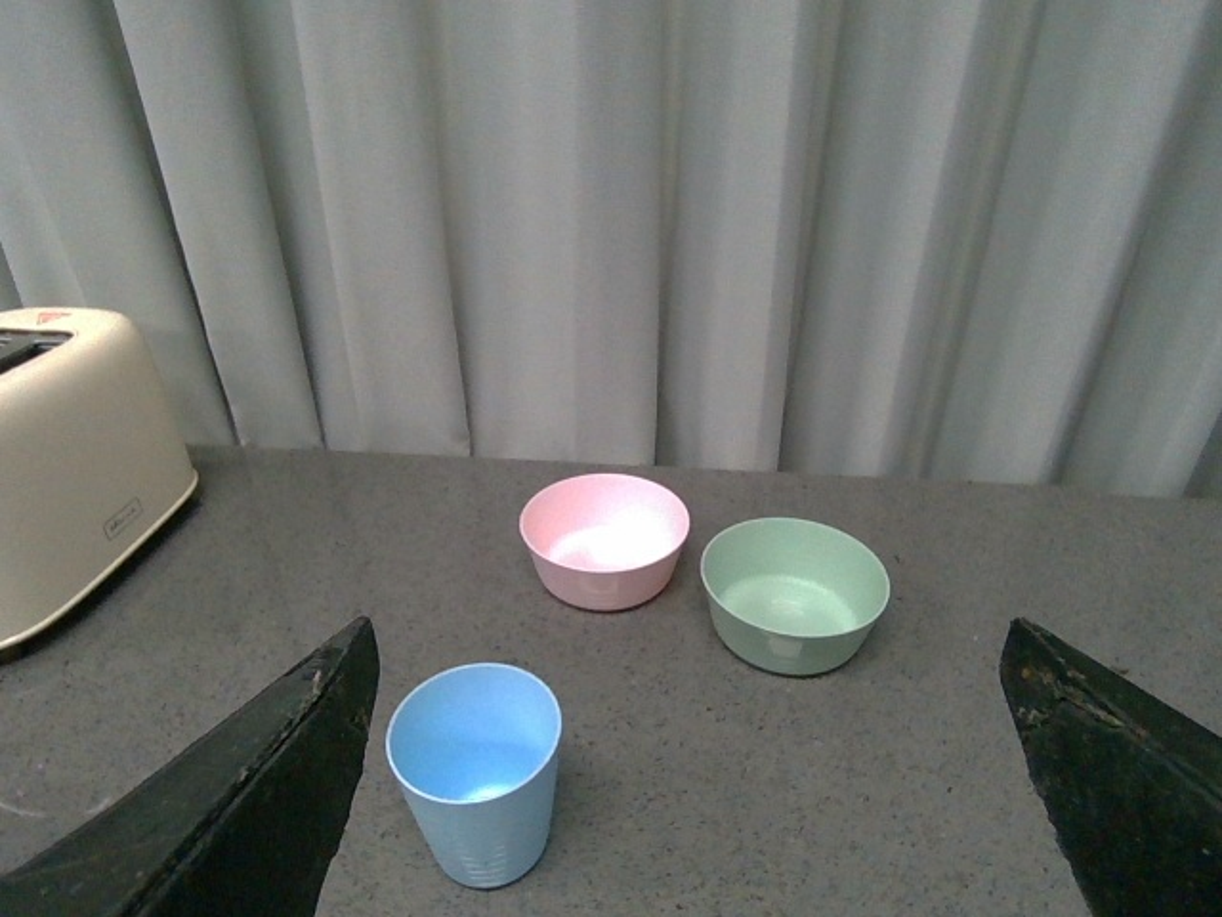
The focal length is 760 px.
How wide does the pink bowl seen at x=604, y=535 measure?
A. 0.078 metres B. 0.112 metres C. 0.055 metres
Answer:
B. 0.112 metres
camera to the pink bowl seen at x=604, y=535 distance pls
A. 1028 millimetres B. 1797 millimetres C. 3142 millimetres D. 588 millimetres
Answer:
D. 588 millimetres
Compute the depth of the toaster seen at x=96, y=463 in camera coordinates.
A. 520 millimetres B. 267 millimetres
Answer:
A. 520 millimetres
